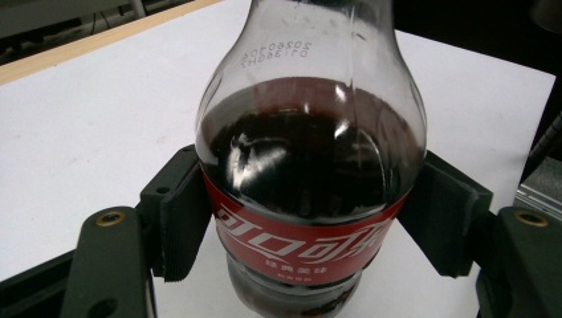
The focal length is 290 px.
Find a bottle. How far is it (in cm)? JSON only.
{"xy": [310, 141], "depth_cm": 6.9}
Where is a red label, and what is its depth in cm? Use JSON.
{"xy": [301, 255], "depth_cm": 7.6}
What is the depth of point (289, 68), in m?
0.069
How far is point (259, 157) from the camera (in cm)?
7.1
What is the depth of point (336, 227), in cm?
6.9
